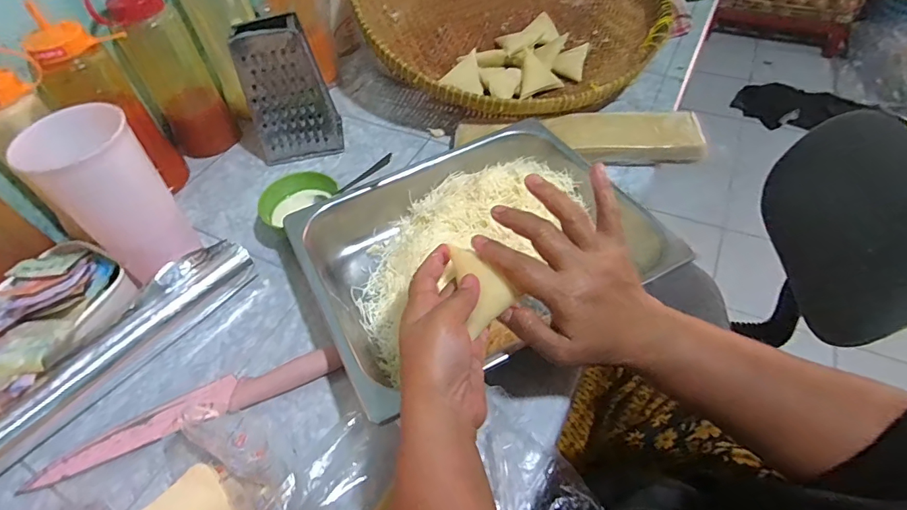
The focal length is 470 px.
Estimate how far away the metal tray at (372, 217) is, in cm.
47.4
